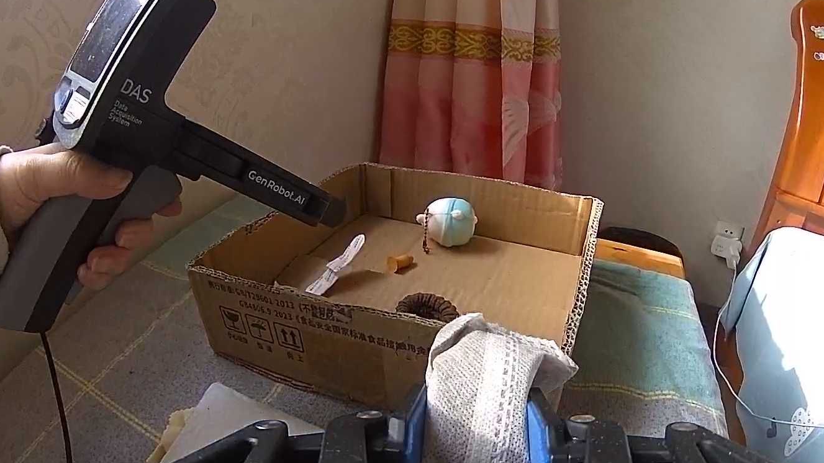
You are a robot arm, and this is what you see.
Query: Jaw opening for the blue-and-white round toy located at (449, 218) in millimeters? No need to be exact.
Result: 49 mm
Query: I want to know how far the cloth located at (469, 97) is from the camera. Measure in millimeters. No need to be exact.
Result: 824 mm
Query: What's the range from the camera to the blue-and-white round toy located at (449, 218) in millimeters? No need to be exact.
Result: 413 mm
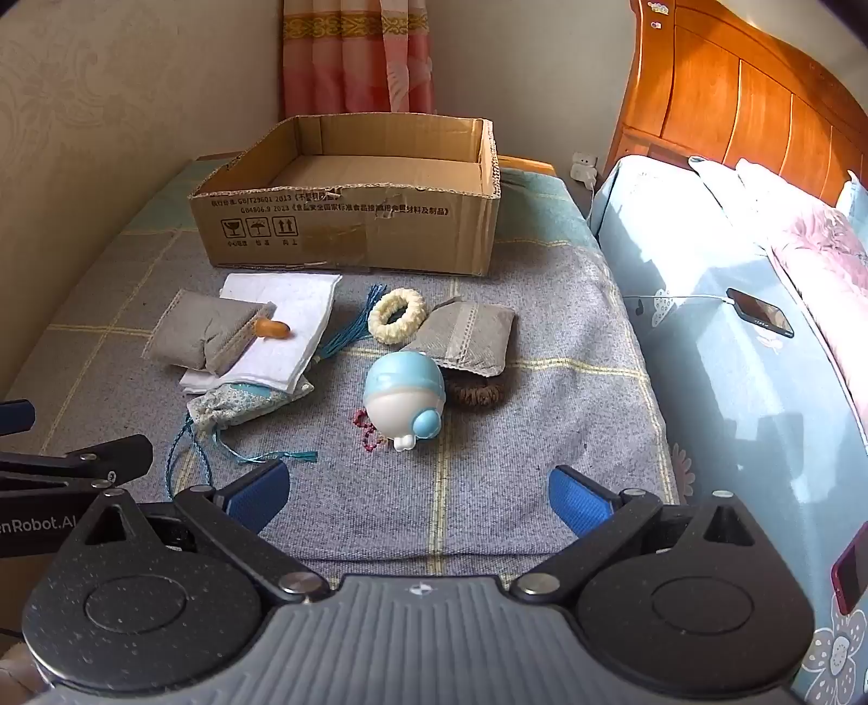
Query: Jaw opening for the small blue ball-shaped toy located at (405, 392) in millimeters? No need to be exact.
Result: 45 mm
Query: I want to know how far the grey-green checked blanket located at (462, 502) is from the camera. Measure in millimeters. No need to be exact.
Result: 208 mm
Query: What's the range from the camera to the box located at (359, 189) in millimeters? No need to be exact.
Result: 265 mm
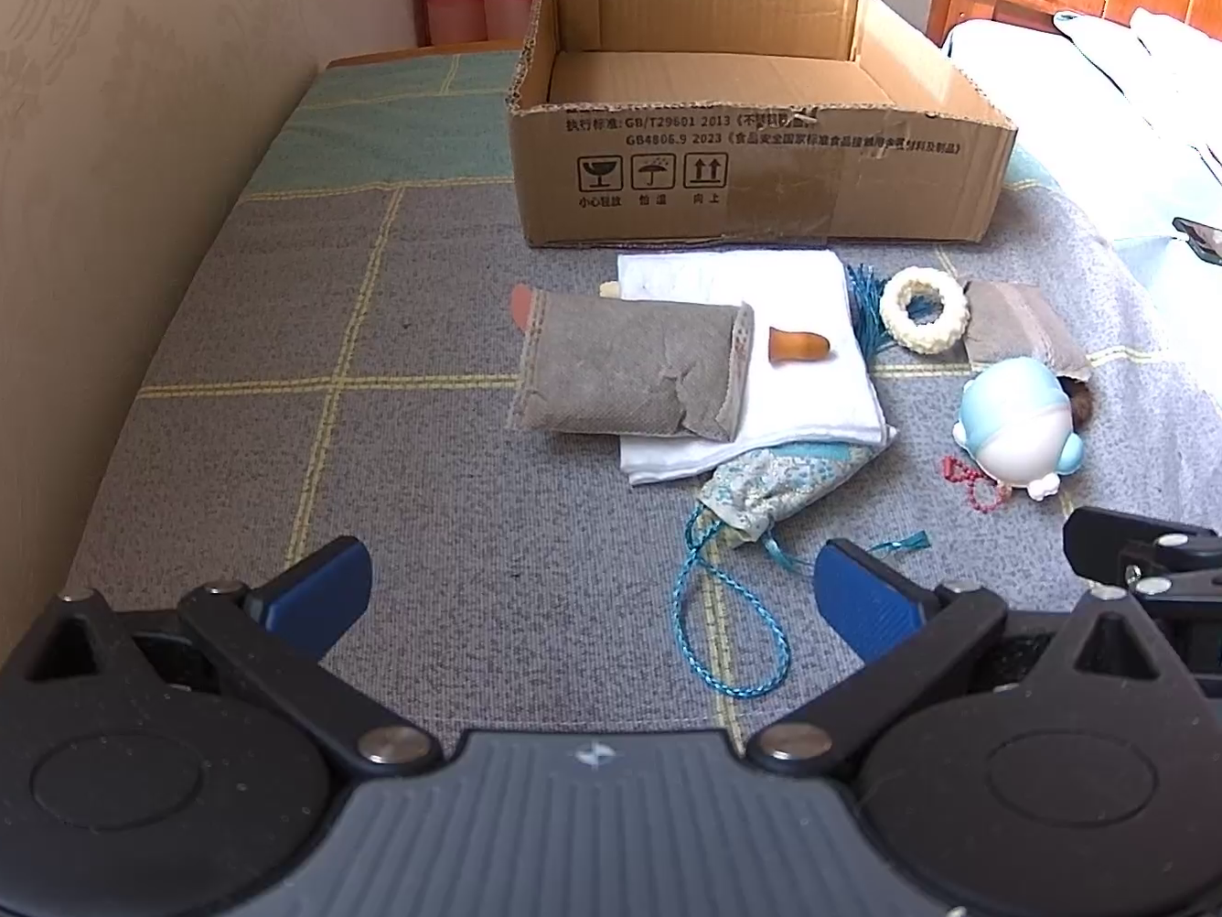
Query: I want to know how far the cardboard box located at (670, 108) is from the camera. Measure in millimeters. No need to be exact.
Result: 273 mm
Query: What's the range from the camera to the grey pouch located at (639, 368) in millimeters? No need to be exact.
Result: 243 mm
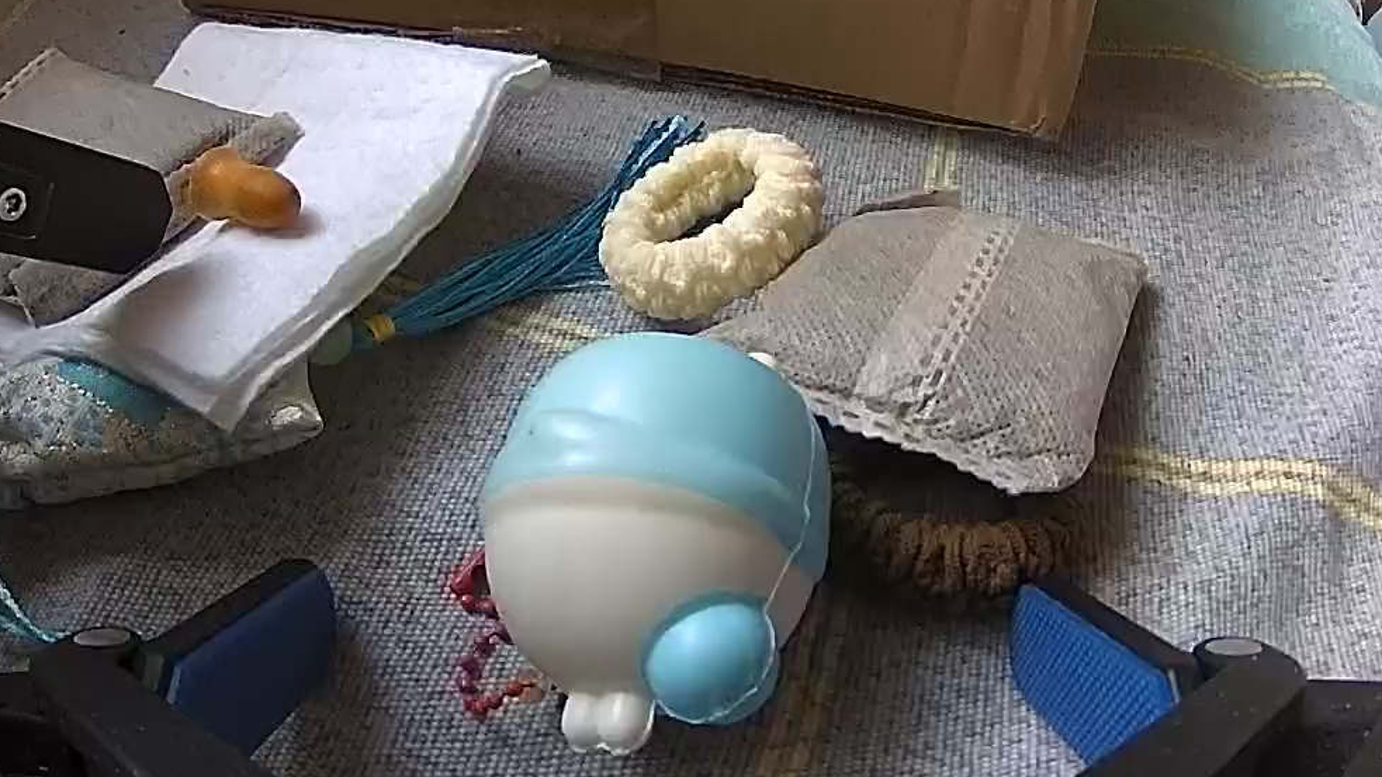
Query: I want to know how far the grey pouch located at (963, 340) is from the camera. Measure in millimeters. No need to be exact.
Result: 157 mm
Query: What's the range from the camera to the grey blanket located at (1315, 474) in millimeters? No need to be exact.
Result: 163 mm
